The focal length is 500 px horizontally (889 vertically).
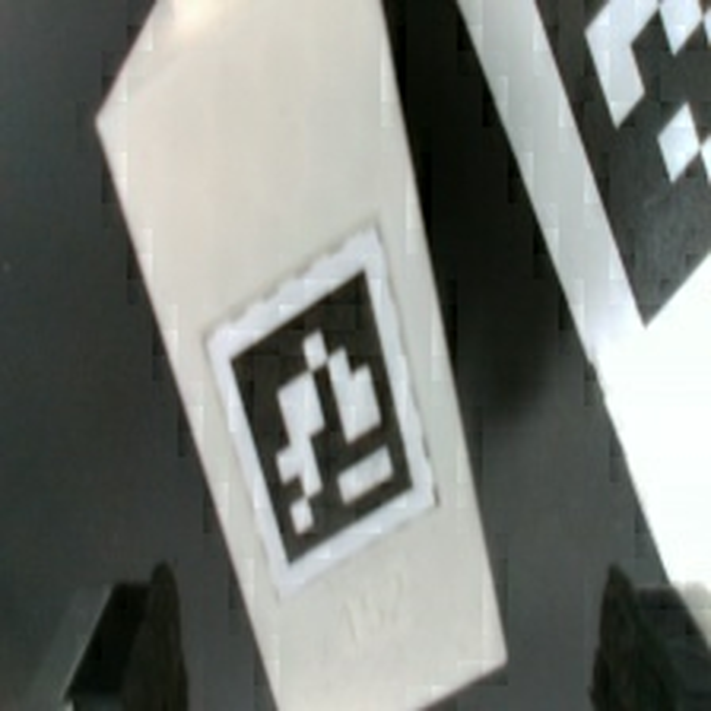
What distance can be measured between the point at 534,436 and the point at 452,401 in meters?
0.048

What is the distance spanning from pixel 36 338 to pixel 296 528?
2.67 inches

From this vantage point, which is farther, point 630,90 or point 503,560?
point 503,560

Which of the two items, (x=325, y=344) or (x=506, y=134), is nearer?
(x=325, y=344)

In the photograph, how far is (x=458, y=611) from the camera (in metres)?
0.078

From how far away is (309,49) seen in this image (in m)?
0.059

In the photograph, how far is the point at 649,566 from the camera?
11.6cm

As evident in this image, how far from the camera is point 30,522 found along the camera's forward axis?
0.113 metres

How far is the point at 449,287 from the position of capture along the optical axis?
0.102m

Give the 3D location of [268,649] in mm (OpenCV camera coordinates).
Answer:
(-14, 26, 78)

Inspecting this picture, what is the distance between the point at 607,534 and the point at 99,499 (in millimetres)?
114

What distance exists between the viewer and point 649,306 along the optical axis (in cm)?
10.3

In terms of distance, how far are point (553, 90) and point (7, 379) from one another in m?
0.116

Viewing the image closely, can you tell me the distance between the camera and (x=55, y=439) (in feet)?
0.357

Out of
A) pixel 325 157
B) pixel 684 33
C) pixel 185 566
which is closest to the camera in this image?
pixel 325 157

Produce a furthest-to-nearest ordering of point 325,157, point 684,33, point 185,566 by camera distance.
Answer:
point 185,566, point 684,33, point 325,157

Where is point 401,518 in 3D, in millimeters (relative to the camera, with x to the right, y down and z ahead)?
(6, 14, 73)

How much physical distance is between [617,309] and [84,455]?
0.114 m

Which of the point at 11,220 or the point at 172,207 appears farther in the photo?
the point at 11,220

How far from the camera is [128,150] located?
0.201 feet

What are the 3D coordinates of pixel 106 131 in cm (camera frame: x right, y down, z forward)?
(-3.1, -1.5, 6.1)

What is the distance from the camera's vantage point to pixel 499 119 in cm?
9.6

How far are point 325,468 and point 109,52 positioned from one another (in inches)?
2.44
